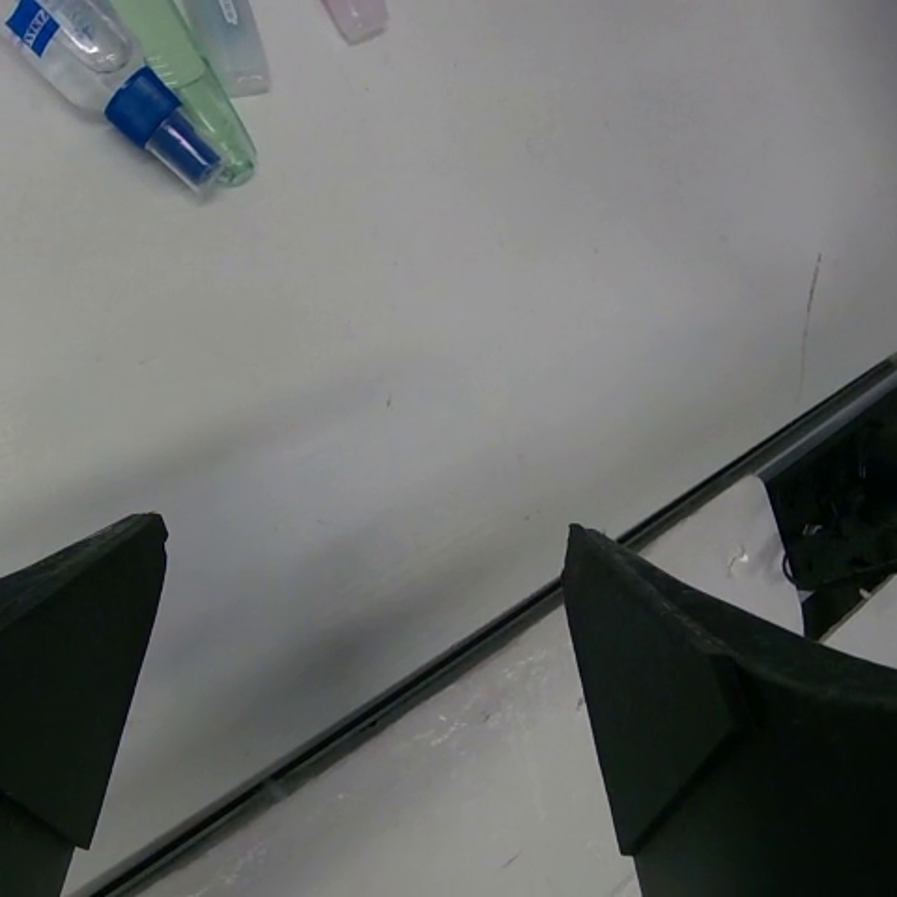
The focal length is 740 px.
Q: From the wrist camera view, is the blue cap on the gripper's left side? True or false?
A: True.
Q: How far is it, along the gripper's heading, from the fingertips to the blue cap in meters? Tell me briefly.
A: Roughly 0.163 meters ahead of the tips.
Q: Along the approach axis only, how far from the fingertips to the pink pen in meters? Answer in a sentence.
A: It's 0.251 meters.
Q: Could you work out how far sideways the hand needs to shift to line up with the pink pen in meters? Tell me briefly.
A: Roughly 0.009 meters left.
